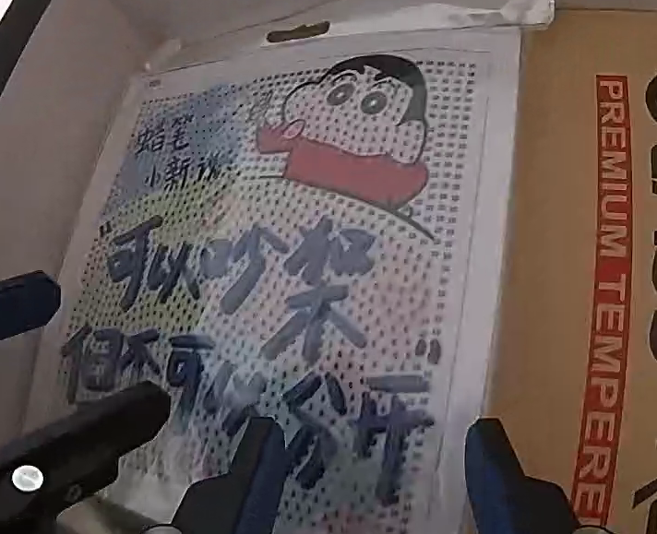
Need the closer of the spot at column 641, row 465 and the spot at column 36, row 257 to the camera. The spot at column 641, row 465, it seems.
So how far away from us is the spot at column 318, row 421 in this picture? I'd estimate 6.1 inches.
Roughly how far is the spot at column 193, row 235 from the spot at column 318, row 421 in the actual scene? Roughly 3.2 inches in a straight line.
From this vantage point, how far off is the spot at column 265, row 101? Its depth is about 8.0 inches.
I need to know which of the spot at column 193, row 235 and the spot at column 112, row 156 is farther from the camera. I think the spot at column 112, row 156.
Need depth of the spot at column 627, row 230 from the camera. 6.0 inches or so.
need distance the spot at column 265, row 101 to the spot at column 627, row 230 Just about 5.2 inches.
